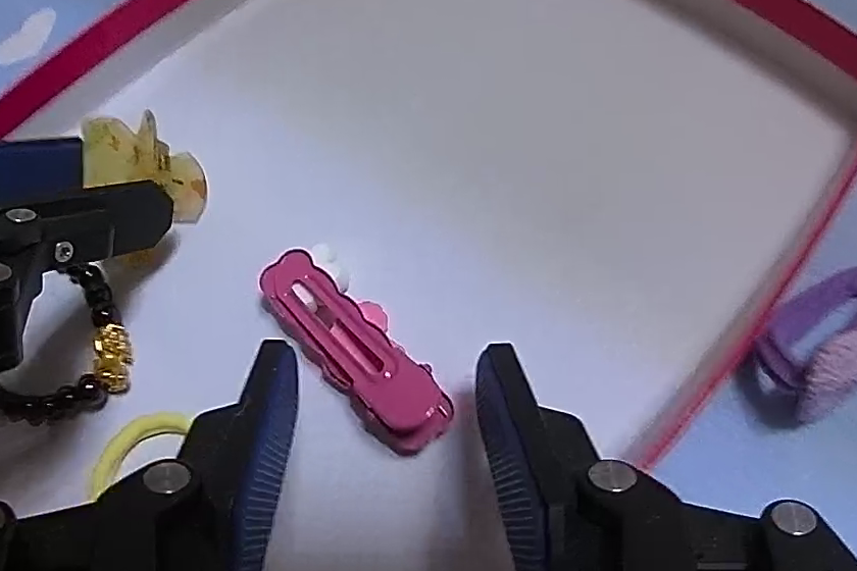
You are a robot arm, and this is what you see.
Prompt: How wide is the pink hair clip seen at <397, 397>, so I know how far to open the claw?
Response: From the image, the width of the pink hair clip seen at <397, 397> is estimated at 1.9 centimeters.

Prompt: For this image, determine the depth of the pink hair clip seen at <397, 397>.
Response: In this image, the depth of the pink hair clip seen at <397, 397> is roughly 12.7 centimeters.

